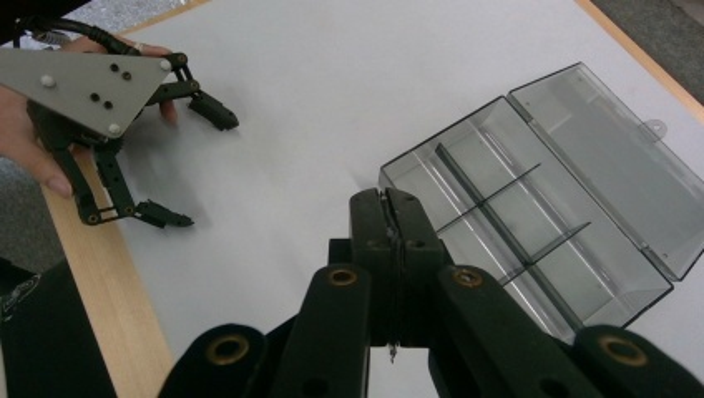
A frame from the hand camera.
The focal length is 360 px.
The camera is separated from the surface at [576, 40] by 0.368 metres.
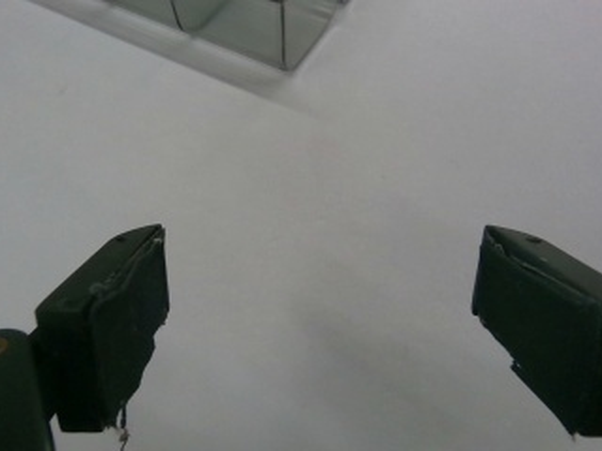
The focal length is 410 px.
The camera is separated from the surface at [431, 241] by 0.168 metres.
